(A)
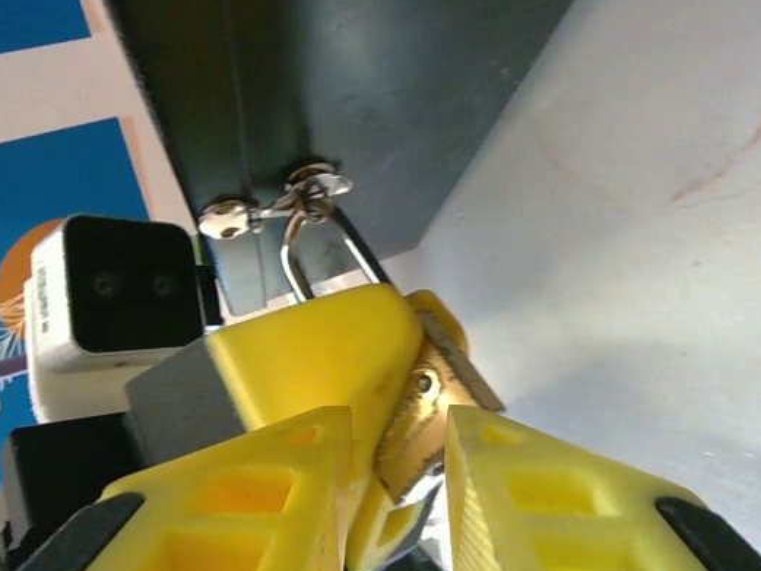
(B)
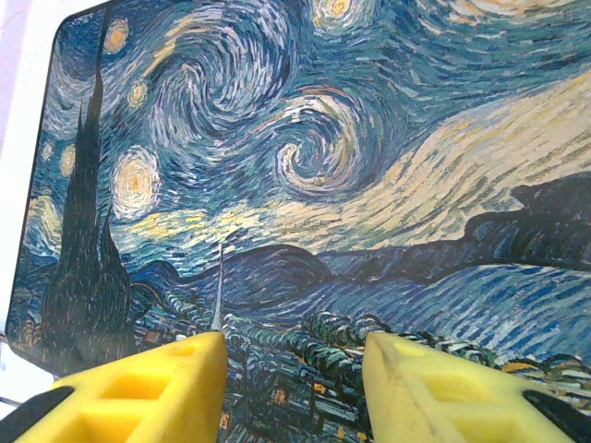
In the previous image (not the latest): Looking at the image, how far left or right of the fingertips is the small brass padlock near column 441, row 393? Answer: 8mm right
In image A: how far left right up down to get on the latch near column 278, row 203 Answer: 31mm left, 12mm up
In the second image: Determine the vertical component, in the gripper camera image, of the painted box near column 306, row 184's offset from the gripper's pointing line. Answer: 34mm up
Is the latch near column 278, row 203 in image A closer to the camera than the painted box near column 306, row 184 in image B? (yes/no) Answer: no
